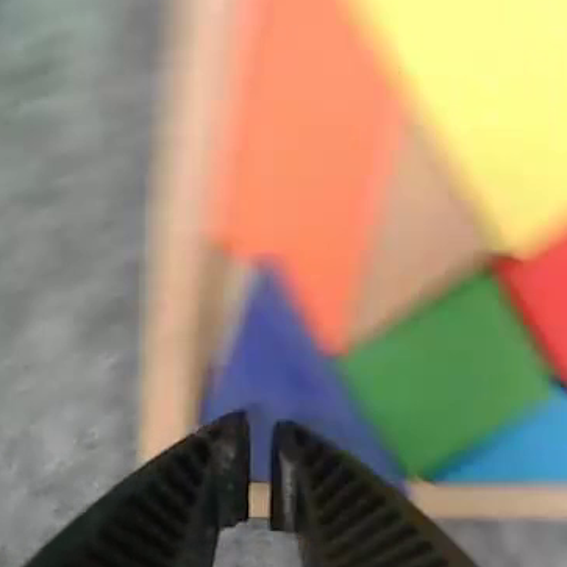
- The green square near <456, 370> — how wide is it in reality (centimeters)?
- 3.5 cm
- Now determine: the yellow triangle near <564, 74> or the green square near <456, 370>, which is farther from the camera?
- the green square
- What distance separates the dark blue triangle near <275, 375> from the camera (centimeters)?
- 13.6 cm
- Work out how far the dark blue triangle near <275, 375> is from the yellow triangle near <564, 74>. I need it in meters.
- 0.073 m
